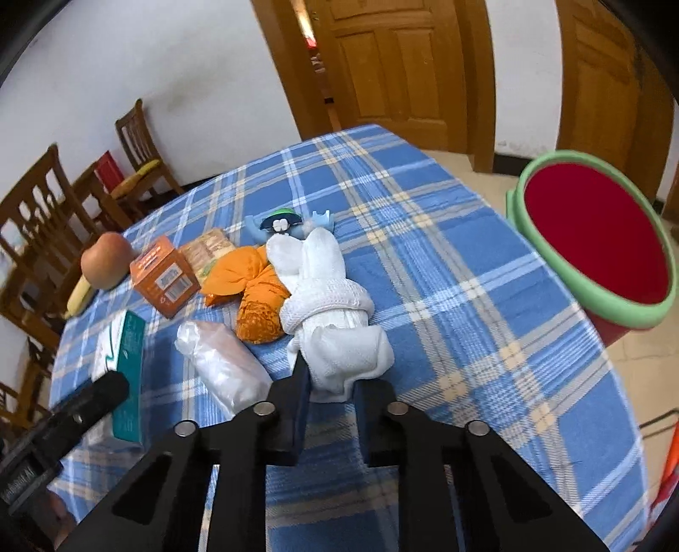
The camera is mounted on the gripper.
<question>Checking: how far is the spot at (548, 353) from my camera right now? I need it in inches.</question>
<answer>4 inches</answer>
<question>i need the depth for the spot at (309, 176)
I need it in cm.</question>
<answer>27 centimeters</answer>
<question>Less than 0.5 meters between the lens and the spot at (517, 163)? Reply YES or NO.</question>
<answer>NO</answer>
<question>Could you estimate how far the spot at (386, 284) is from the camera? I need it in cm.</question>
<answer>16 centimeters</answer>
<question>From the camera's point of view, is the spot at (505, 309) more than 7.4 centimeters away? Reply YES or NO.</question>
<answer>YES</answer>
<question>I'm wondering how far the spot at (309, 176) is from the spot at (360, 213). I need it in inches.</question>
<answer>4 inches</answer>
